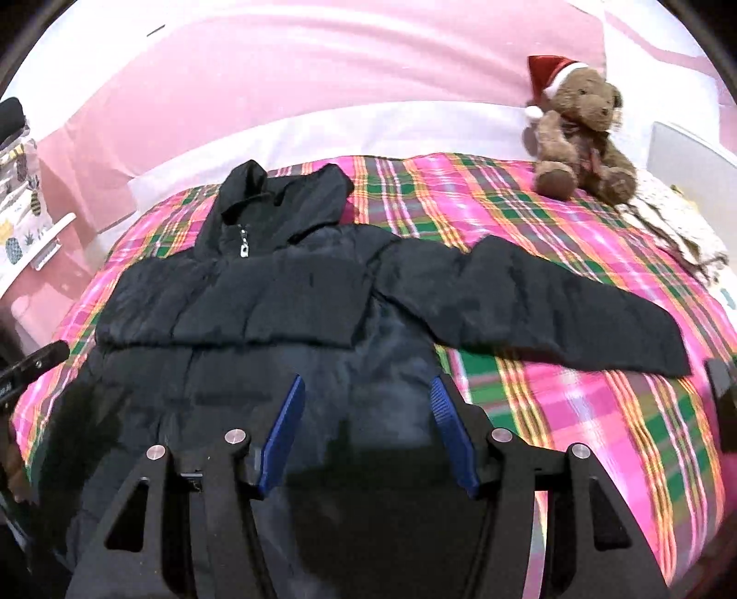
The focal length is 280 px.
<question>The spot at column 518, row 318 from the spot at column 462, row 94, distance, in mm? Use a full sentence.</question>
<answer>In the real scene, the spot at column 518, row 318 and the spot at column 462, row 94 are separated by 702 mm, point to point.</answer>
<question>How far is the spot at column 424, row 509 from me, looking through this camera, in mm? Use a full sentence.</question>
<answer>Looking through the camera, the spot at column 424, row 509 is about 138 mm away.</answer>
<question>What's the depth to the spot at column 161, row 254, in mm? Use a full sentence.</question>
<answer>The range from the camera to the spot at column 161, row 254 is 485 mm.</answer>
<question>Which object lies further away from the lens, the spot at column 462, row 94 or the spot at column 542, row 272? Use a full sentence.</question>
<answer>Of the spot at column 462, row 94 and the spot at column 542, row 272, the one farther from the camera is the spot at column 462, row 94.</answer>
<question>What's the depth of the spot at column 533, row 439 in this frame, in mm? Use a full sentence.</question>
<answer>Seen from the camera, the spot at column 533, row 439 lies at a depth of 188 mm.</answer>
